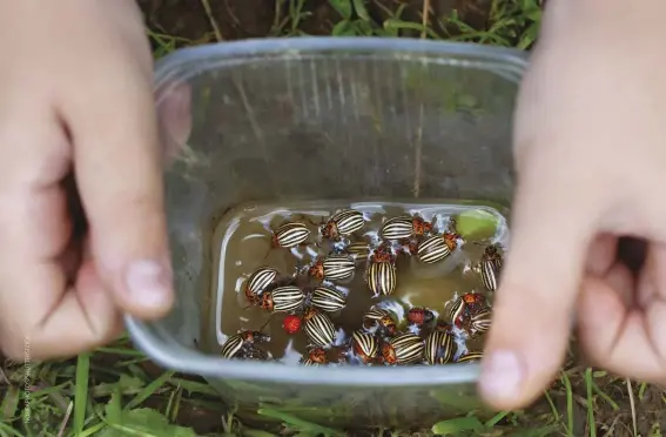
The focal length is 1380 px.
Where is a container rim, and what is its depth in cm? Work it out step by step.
Pixel: (282, 371)
Edges: (271, 382), (345, 40)
Span in pixels = sqrt((345 - 271)^2 + (382 - 40)^2) = 350 px
Physical span: about 7.6 cm
Depth = focal length * physical span / span in pixels = 1380 * 7.6 / 350 = 30.0 cm
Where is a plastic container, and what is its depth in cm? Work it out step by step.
Pixel: (323, 158)
Edges: (239, 415), (379, 41)
Span in pixels = sqrt((379 - 239)^2 + (415 - 41)^2) = 399 px
Physical span: about 10.1 cm
Depth = focal length * physical span / span in pixels = 1380 * 10.1 / 399 = 34.9 cm
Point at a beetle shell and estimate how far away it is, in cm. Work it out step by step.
Pixel: (283, 298)
Edges: (262, 303), (304, 295)
Span in pixels = sqrt((304 - 262)^2 + (303 - 295)^2) = 43 px
Physical span: about 1.2 cm
Depth = focal length * physical span / span in pixels = 1380 * 1.2 / 43 = 38.5 cm
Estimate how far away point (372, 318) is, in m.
0.373
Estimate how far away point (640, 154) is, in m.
0.288
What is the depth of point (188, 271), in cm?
36.5
